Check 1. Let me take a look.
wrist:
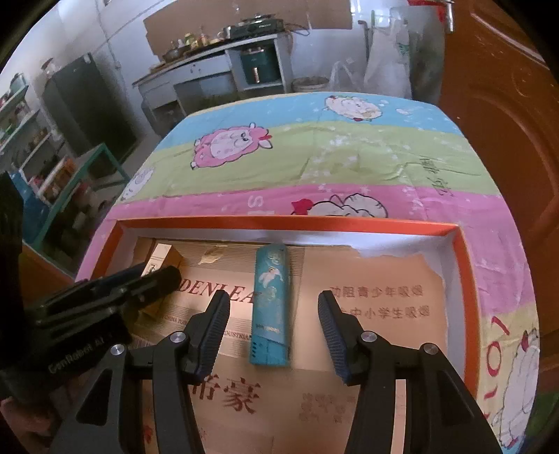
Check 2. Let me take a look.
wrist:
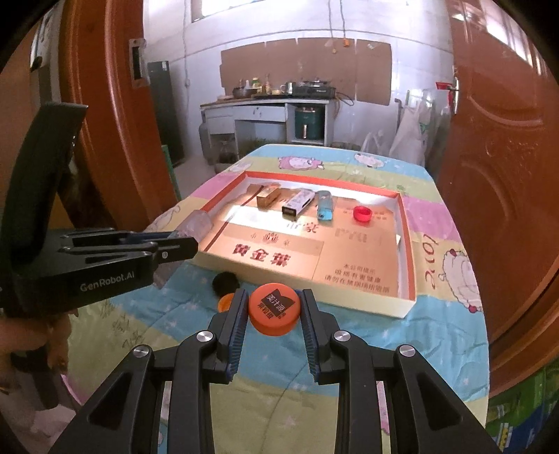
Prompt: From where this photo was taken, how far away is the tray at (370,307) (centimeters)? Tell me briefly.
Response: Looks like 19.6 cm.

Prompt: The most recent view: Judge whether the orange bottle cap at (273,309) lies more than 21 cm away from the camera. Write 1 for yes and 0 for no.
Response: 0

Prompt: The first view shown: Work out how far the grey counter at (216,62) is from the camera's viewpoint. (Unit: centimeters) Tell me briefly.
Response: The depth is 102.5 cm.

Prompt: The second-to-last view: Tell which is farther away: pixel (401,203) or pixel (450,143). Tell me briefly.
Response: That would be pixel (450,143).

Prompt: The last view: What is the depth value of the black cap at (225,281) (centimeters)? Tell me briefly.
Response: Roughly 23.6 cm.

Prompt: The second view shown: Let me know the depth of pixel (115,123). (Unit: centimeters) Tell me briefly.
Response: Pixel (115,123) sits about 23.1 cm away.

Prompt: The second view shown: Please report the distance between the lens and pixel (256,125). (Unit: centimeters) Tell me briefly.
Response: About 196.9 cm.

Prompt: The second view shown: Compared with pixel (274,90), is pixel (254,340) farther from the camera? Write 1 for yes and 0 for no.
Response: 0

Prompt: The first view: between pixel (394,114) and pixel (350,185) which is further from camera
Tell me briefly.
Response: pixel (394,114)

